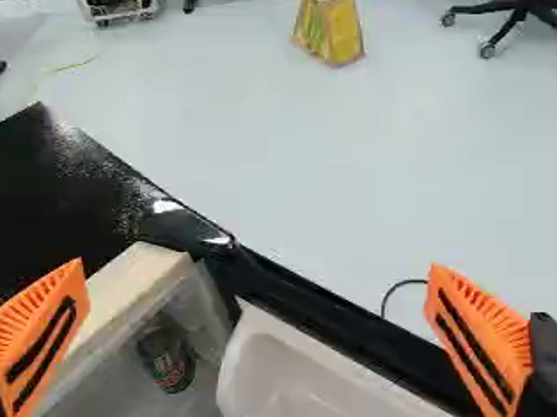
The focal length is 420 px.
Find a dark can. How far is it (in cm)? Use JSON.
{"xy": [162, 345], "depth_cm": 61.6}
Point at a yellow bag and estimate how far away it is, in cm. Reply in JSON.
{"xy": [329, 29], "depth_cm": 203.6}
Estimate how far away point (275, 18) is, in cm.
266.6
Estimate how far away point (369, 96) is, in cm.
190.6
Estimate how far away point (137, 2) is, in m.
2.877
